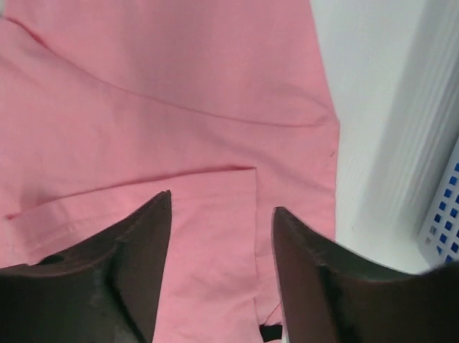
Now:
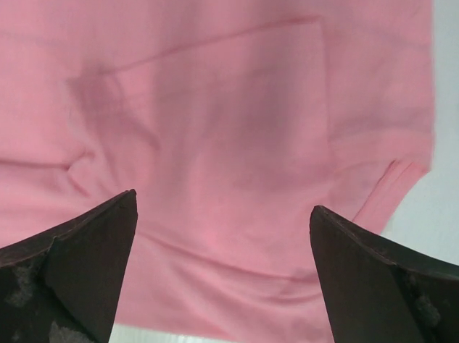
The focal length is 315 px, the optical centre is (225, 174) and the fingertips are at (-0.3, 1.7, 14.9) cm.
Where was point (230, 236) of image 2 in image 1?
[167, 334]
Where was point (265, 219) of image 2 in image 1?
[198, 320]
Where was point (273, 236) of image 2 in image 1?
[203, 333]
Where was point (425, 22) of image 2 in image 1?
[333, 174]
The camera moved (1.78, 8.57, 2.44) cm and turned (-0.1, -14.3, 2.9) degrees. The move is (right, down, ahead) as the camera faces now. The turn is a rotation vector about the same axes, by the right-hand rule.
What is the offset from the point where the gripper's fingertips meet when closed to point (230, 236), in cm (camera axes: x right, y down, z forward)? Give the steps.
Same point in image 1: (167, 334)
Lens distortion: small
Without the rotation = (167, 334) rotated by (0.1, 14.3, -2.9) degrees = (254, 332)
Parallax in y = 332 - 236 = 96 px
Pixels from centre = 332 - 174 = 158 px
Depth = (focal length × move down - pixels from centre × move ahead) / parallax = (315 × 8.57 - 158 × 2.44) / 96 = (2699.55 - 385.52) / 96 = 2314.03 / 96 = 24.1 cm
Right of the camera = (x - centre x) × depth / focal length = (230 - 225) × 24.1 / 315 = 0.4 cm
Down from the camera = (y - centre y) × depth / focal length = (236 - 174) × 24.1 / 315 = 4.7 cm
From the fingertips = (right, down, depth) - fingertips = (0.4, 4.7, 24.1) - (-0.3, 1.7, 14.9) = (0.7, 3.0, 9.2) cm
Would closing now pinch that exact spot? no
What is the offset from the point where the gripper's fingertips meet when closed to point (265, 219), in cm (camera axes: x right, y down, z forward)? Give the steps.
Same point in image 1: (198, 320)
Lens distortion: small
Without the rotation = (198, 320) rotated by (0.1, 14.3, -2.9) degrees = (285, 320)
Parallax in y = 320 - 219 = 101 px
Pixels from centre = 320 - 174 = 146 px
Depth = (focal length × move down - pixels from centre × move ahead) / parallax = (315 × 8.57 - 146 × 2.44) / 101 = (2699.55 - 356.24) / 101 = 2343.31 / 101 = 23.2 cm
Right of the camera = (x - centre x) × depth / focal length = (265 - 225) × 23.2 / 315 = 2.9 cm
Down from the camera = (y - centre y) × depth / focal length = (219 - 174) × 23.2 / 315 = 3.3 cm
From the fingertips = (right, down, depth) - fingertips = (2.9, 3.3, 23.2) - (-0.3, 1.7, 14.9) = (3.2, 1.6, 8.3) cm
Would closing now pinch that exact spot? no
